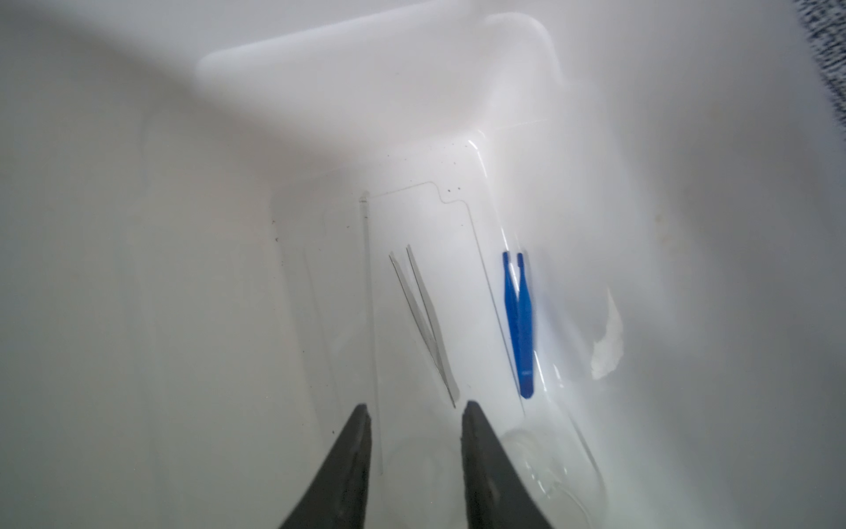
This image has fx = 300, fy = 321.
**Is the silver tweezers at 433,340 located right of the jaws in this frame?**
Yes.

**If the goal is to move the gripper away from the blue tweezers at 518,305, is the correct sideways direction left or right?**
Left.

